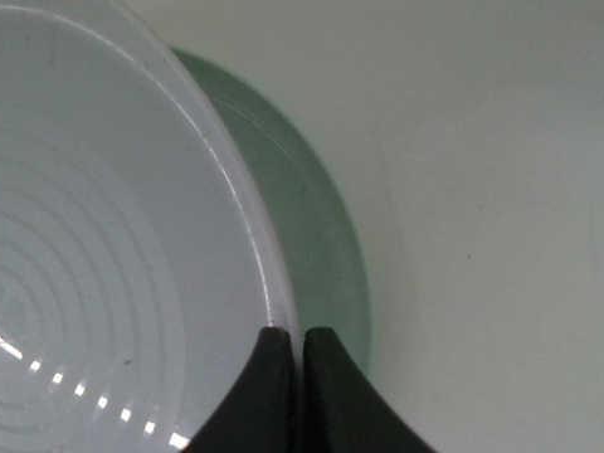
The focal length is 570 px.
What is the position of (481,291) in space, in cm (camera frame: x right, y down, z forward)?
(5.6, 2.0, 18.4)

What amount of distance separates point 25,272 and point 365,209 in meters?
0.10

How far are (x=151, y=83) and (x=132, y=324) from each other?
0.06 m

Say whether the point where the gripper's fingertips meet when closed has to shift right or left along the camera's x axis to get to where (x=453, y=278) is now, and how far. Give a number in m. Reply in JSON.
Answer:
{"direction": "right", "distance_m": 0.049}

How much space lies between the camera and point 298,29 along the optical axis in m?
0.19

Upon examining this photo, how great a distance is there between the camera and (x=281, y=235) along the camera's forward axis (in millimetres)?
192

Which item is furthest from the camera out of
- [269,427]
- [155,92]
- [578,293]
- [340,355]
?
[578,293]

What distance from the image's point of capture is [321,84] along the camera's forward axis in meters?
0.19

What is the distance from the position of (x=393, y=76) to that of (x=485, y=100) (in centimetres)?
2.9

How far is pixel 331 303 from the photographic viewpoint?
18.9 cm

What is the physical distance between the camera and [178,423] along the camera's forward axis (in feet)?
0.45

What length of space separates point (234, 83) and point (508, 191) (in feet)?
0.31

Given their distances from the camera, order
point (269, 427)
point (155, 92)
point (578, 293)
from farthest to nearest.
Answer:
point (578, 293), point (155, 92), point (269, 427)

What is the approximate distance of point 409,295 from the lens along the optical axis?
18.8 centimetres

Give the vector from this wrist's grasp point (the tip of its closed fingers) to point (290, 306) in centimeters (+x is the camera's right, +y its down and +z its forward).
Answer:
(-0.3, -0.5, 7.0)

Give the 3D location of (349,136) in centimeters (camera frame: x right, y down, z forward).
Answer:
(1.6, -3.0, 19.0)

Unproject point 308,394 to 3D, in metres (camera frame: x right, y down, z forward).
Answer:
(0.001, 0.030, 0.102)

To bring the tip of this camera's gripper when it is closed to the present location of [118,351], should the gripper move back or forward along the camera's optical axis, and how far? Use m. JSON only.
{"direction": "forward", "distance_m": 0.021}

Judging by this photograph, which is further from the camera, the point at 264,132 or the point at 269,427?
the point at 264,132

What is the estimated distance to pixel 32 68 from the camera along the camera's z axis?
135mm

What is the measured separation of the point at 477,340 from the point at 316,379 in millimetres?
105

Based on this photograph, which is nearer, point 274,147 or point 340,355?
point 340,355

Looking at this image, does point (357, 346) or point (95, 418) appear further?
point (357, 346)

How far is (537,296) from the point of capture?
181mm

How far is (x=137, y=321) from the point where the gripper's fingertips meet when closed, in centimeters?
4.4

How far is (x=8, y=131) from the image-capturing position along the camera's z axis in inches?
5.49

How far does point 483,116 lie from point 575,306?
64 millimetres
